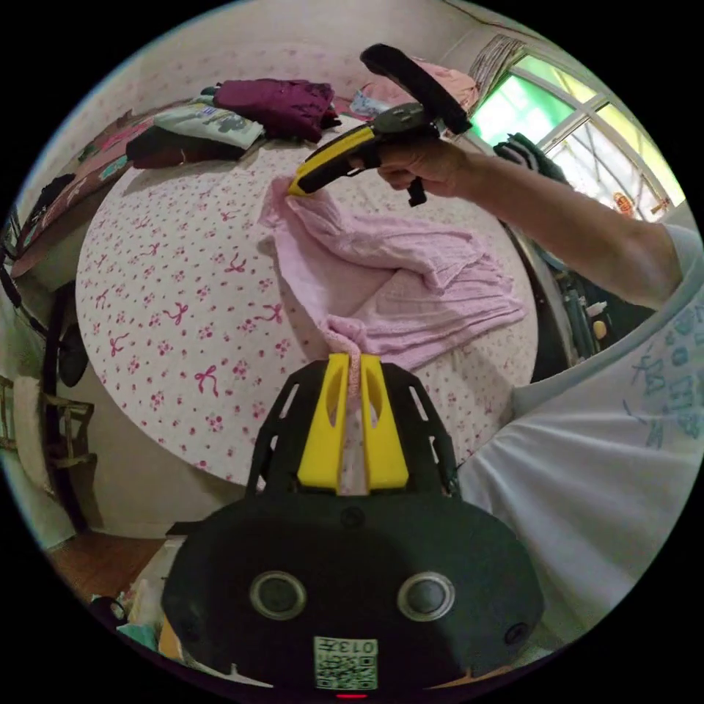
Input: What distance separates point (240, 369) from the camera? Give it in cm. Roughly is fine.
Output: 22 centimetres
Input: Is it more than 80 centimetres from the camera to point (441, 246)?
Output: no
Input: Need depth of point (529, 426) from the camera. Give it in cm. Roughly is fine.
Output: 26 centimetres
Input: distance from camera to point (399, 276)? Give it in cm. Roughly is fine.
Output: 30 centimetres
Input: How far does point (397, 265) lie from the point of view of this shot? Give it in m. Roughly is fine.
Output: 0.31 metres
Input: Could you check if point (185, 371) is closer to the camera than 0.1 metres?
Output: no
